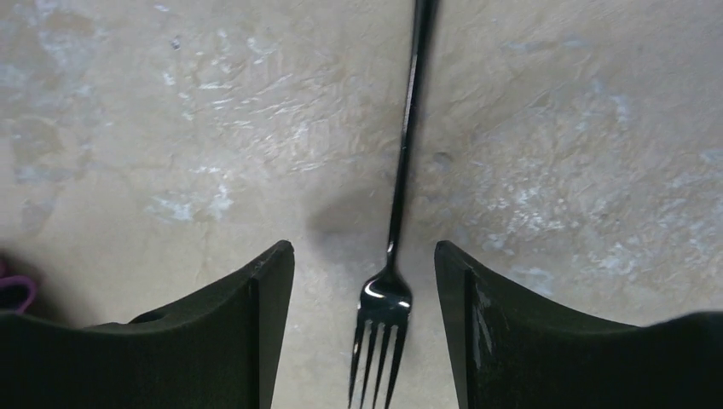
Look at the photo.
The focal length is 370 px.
The spot at pixel [299, 143] and the spot at pixel [296, 306]: which one is nearer to the camera?

The spot at pixel [299, 143].

Depth reading at the spot at pixel [367, 250]?

6.4 inches.

How far back from the lens is the spot at pixel [465, 331]?

4.2 inches.

If you stretched a string from the spot at pixel [299, 143] straight to the spot at pixel [683, 154], how long would it be?

5.6 inches.

Could you work out the distance between the spot at pixel [296, 306] and the spot at pixel [453, 120]?

4.3 inches.

Is the spot at pixel [683, 154] at less than 12 inches from the camera?

Yes.

Estimate depth: the spot at pixel [453, 120].

5.4 inches.

Compute the depth of the spot at pixel [420, 331] in camera coordinates.

6.8 inches.

